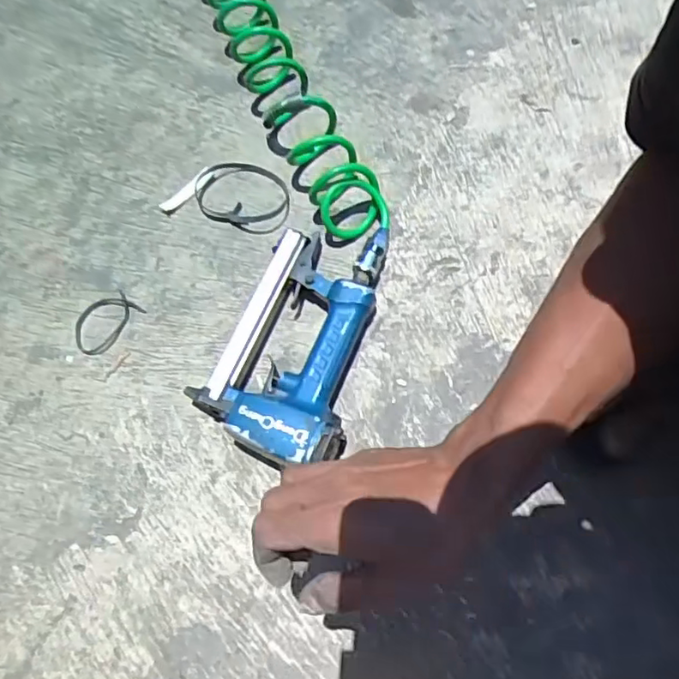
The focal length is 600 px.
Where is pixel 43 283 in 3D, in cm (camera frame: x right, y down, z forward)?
(-29.2, -5.5, 59.0)

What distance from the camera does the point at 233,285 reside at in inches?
22.79

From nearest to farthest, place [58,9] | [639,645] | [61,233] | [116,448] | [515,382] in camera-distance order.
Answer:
[515,382]
[639,645]
[116,448]
[61,233]
[58,9]

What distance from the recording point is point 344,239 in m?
0.571

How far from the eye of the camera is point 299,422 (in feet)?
1.592

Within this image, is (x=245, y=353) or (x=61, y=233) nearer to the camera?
(x=245, y=353)

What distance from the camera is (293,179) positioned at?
0.606 metres

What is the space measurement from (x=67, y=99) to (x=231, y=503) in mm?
471

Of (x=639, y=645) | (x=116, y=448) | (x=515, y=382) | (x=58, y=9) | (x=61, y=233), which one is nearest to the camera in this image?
(x=515, y=382)

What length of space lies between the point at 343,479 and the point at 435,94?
0.442m

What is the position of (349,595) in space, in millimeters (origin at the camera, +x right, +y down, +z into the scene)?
(6, 143, 335)

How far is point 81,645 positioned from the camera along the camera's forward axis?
489 mm

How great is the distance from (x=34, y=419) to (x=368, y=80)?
1.547 ft

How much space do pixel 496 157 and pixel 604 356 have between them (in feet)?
1.116

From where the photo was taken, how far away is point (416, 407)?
1.740 feet

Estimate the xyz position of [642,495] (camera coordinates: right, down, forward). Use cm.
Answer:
(24.7, 12.7, 48.8)

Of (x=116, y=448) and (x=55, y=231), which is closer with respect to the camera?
(x=116, y=448)

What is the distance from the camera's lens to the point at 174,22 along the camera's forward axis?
664 mm

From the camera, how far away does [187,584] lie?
1.635 ft

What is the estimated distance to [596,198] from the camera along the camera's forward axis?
57.6 centimetres

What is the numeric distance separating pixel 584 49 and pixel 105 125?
1.675ft

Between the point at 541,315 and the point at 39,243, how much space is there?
50.2 centimetres

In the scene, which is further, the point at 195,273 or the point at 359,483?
the point at 195,273
